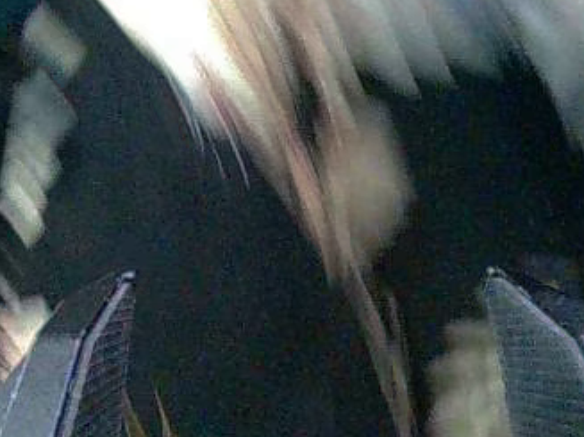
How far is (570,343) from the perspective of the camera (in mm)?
87

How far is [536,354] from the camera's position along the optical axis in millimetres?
97

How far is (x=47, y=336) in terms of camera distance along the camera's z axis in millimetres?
88

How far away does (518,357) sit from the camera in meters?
0.10

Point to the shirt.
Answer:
(252, 68)

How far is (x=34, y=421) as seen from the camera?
0.07 metres

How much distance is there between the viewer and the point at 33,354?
8.5 cm

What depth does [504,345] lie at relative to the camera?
0.12m

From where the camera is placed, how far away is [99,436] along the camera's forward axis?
8.6 cm
